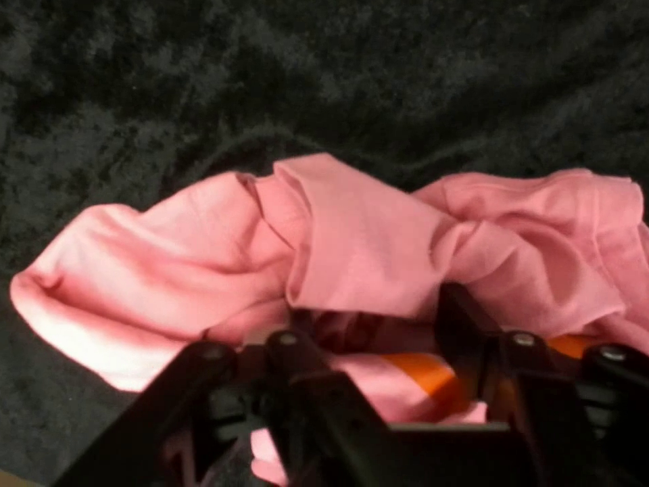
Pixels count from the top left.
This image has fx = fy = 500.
is point (x=306, y=439) behind point (x=196, y=293) depth-wise
A) Yes B) No
B
For this image, determine the depth of the crumpled pink cloth at (x=378, y=244).
A) 159 mm B) 307 mm C) 593 mm
A
point (x=314, y=193) or point (x=1, y=395) nearer to camera
A) point (x=314, y=193) B) point (x=1, y=395)
A
Q: distance between the crumpled pink cloth at (x=378, y=244) and point (x=15, y=25)?
A) 235 mm B) 156 mm C) 529 mm D) 352 mm
B
